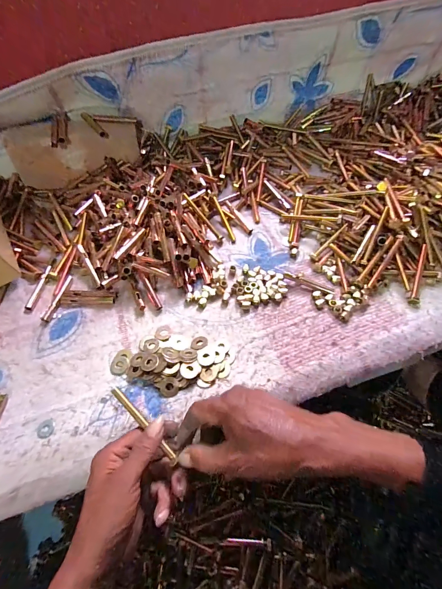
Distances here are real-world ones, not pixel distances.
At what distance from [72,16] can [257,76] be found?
15.95 inches

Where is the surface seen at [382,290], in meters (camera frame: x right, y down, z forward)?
(0.259, -0.006, 0.475)

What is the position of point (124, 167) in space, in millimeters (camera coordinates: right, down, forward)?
(-198, -260, 609)

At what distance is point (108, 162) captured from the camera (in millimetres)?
583

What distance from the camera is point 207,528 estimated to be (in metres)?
0.493

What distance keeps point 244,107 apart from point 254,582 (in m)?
0.908

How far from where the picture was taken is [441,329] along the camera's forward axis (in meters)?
0.427

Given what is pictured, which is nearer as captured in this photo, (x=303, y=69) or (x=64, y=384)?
(x=64, y=384)

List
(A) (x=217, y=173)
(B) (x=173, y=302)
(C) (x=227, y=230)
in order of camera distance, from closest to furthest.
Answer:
1. (B) (x=173, y=302)
2. (C) (x=227, y=230)
3. (A) (x=217, y=173)

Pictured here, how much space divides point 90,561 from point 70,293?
0.345m

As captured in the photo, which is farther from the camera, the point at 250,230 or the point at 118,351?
the point at 250,230

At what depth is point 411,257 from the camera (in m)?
0.502

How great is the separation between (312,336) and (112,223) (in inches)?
15.00

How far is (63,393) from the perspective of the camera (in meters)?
0.393

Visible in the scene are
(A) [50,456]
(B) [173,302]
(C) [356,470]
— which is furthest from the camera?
(B) [173,302]

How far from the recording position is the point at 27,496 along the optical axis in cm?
33.8

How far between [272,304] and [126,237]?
0.856ft

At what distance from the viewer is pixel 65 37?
0.642 metres

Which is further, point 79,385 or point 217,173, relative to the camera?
point 217,173

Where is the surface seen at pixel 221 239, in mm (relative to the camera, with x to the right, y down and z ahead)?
(1, -100, 545)

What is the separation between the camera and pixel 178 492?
0.284 metres

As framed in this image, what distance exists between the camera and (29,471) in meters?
0.341

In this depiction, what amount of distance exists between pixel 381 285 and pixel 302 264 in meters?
0.128
